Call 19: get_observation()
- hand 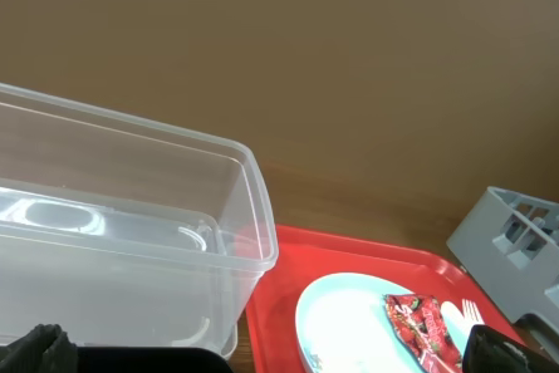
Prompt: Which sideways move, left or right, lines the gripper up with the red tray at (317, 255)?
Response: Right

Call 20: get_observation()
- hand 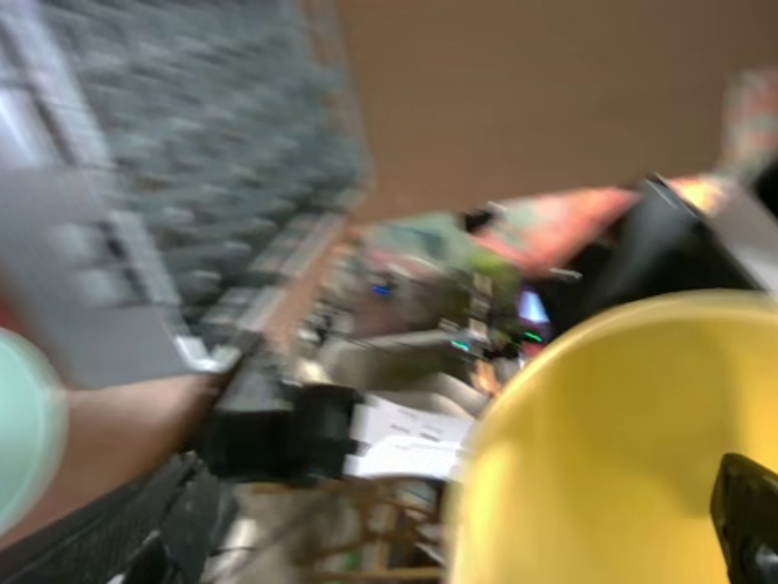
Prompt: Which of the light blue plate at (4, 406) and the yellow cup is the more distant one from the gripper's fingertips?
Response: The light blue plate

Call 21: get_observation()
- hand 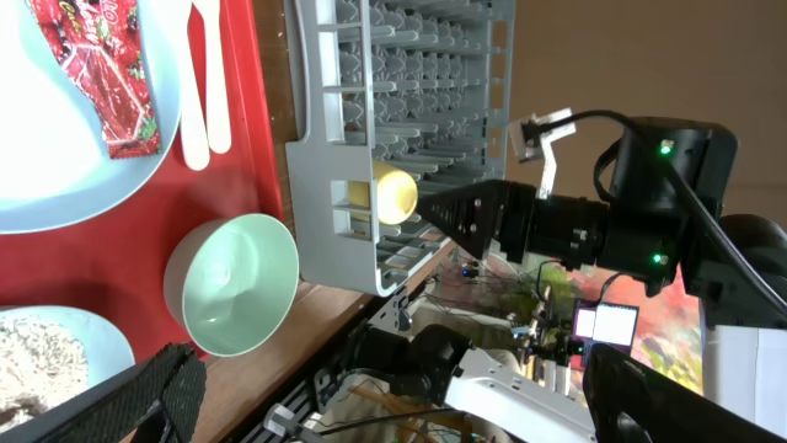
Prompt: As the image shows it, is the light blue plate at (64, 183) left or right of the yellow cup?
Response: Left

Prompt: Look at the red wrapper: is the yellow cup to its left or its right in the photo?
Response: Right

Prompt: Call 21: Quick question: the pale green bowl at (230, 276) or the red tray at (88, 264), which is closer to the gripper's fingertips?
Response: The red tray

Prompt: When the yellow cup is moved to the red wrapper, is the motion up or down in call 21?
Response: Up

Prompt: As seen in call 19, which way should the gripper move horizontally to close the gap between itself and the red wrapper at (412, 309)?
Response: Right

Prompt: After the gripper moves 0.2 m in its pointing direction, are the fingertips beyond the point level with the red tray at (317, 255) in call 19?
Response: No

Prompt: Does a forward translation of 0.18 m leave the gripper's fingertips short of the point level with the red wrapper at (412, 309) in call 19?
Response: Yes

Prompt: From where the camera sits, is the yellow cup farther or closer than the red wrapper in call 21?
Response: Farther

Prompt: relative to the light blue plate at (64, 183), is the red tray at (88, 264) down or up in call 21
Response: Down

